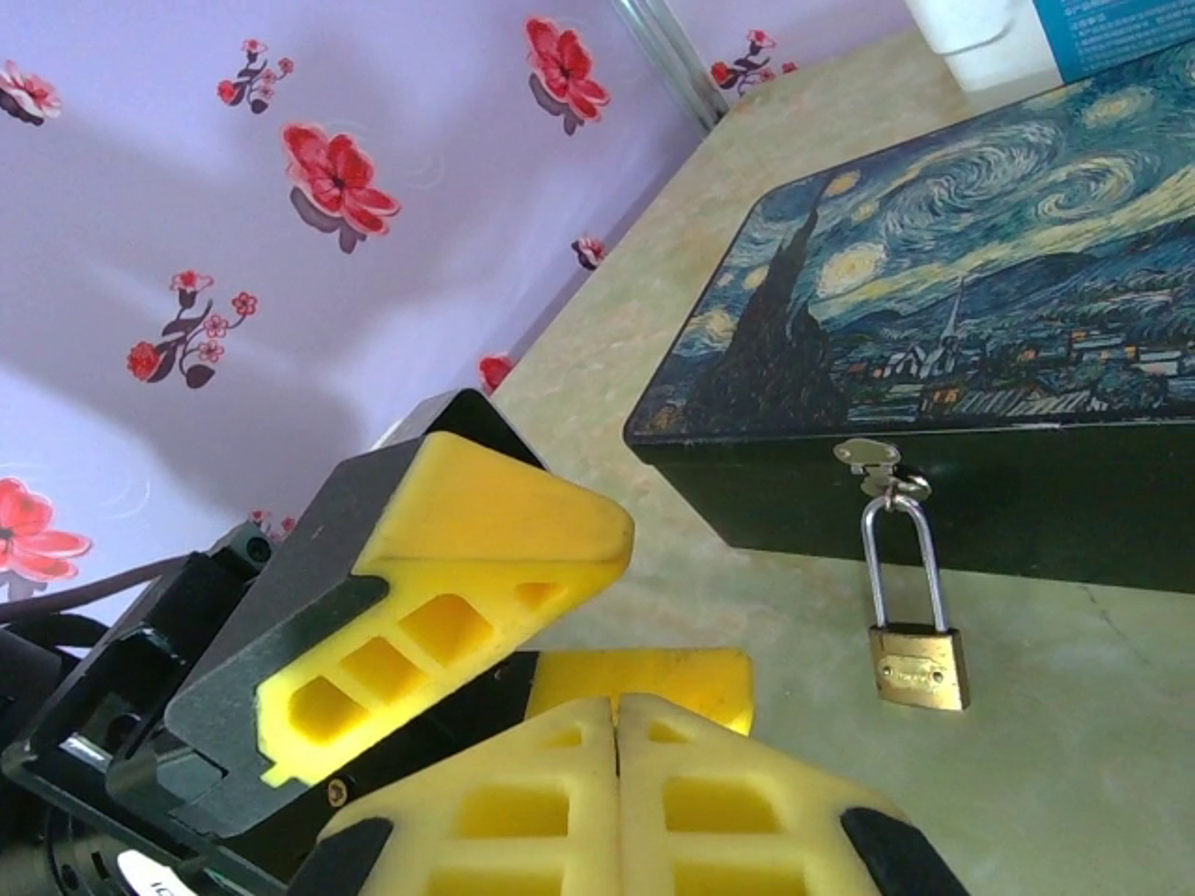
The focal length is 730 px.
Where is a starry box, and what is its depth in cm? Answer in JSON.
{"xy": [964, 297], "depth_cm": 24.4}
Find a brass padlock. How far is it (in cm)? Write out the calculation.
Location: (919, 663)
Endpoints: (892, 494), (925, 706)
Apparent span = √((925 - 892)² + (706 - 494)²) = 215 px
True span ≈ 7.2 cm
Distance from the camera = focal length · true span / apparent span = 730 · 7.2 / 215 = 24.4 cm
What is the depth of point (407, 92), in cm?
69.4
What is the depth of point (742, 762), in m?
0.072
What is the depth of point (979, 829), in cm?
21.9
